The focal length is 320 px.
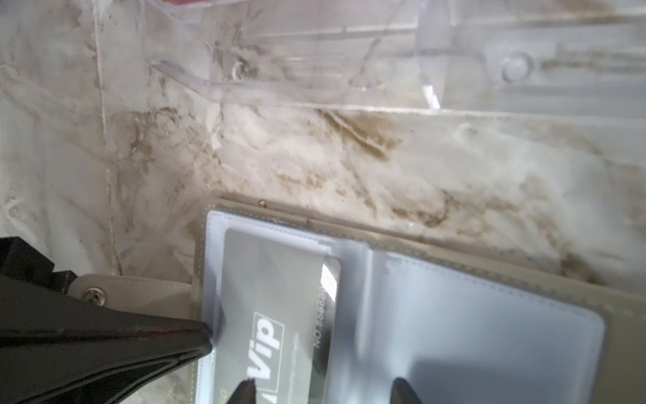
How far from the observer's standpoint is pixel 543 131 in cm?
8.4

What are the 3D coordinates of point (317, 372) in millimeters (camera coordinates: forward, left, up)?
(113, 2, -58)

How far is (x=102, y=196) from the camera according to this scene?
7.51 inches

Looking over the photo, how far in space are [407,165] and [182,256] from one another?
11.7 cm

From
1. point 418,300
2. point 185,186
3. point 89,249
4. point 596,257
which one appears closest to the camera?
point 596,257

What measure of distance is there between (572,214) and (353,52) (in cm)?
7.9

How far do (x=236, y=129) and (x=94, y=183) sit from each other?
0.395ft

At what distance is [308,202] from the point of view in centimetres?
11.9

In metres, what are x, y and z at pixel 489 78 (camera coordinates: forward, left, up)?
(0.090, -0.046, 0.032)

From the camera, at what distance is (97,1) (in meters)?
0.185

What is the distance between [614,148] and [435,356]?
70mm

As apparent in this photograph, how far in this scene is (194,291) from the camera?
15.1 centimetres

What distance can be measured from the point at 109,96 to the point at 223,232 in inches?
4.51

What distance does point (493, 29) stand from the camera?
0.292 ft

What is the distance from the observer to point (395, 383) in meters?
0.089

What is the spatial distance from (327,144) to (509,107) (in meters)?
0.057

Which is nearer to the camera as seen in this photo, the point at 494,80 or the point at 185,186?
the point at 494,80

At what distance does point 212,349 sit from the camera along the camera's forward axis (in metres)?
0.127

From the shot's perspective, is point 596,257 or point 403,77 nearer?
point 596,257

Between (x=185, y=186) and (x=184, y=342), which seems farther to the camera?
(x=185, y=186)

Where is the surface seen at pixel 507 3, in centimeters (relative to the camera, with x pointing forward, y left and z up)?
(8.7, -4.9, 5.0)

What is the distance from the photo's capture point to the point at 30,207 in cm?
24.1

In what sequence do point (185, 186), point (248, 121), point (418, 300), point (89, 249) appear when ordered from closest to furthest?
point (418, 300)
point (248, 121)
point (185, 186)
point (89, 249)
